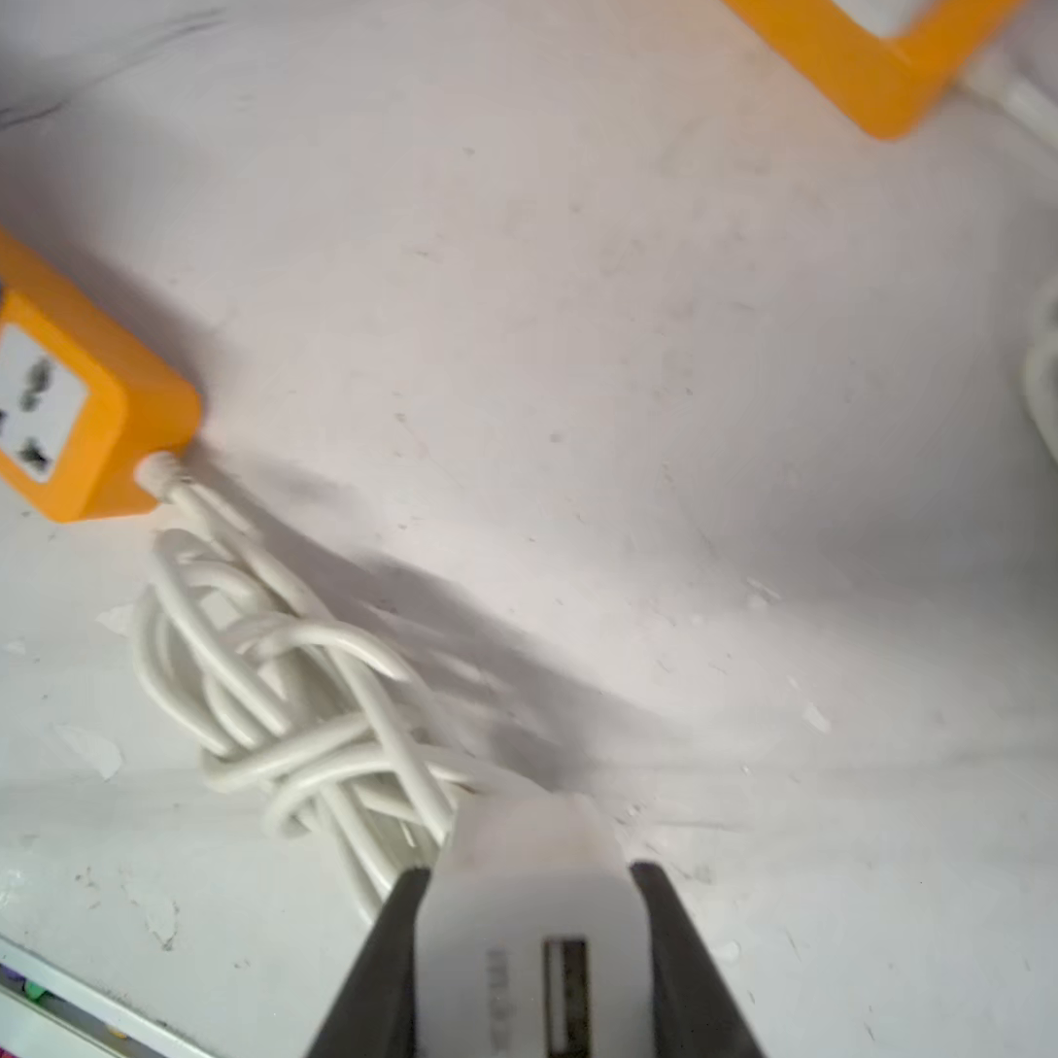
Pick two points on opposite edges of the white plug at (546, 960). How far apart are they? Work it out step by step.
Actual span: about 2.6 cm
Edges: (414, 963), (650, 959)
Apparent span = sqrt((650 - 414)^2 + (963 - 959)^2) = 236 px
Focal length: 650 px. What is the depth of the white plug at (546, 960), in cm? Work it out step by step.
Depth = focal length * actual span / apparent span = 650 * 2.6 / 236 = 7.2 cm
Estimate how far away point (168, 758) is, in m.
0.230
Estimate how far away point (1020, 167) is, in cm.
17.6
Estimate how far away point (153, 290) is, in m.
0.222
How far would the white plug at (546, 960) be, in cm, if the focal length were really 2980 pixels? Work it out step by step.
Depth = focal length * actual span / apparent span = 2980 * 2.6 / 236 = 32.8 cm
